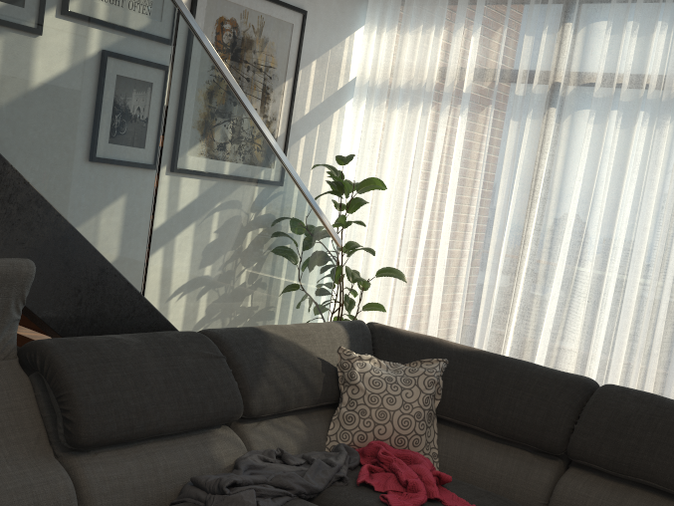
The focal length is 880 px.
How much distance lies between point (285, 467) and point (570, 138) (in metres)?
2.77

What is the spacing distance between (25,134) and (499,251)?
117 inches

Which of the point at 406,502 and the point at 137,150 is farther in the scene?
the point at 137,150

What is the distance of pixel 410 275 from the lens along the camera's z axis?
5.27 meters

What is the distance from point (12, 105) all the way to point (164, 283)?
2.66ft

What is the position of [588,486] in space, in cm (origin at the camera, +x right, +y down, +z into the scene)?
(78, 73, 279)

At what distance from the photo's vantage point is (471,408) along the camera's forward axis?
3057 millimetres

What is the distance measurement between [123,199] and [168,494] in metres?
0.92

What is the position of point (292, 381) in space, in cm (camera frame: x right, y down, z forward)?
(-15, 43, 290)

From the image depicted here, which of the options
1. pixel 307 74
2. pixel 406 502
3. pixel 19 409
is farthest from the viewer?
pixel 307 74

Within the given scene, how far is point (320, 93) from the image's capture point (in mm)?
5251

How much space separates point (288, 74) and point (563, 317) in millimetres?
1989

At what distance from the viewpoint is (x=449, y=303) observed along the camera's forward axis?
509 centimetres

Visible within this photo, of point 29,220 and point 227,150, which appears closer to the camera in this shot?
point 29,220

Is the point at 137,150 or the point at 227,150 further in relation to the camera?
the point at 227,150

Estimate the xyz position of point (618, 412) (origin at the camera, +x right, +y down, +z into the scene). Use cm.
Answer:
(89, 51, 285)

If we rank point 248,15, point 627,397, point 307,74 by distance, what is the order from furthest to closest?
point 307,74, point 248,15, point 627,397

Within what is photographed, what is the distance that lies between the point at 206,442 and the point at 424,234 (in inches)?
108

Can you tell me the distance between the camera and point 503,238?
4802mm

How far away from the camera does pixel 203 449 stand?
2532 millimetres

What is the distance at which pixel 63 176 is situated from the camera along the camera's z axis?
2512 mm

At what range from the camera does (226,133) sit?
3.03 m

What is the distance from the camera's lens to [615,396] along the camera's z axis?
9.56ft
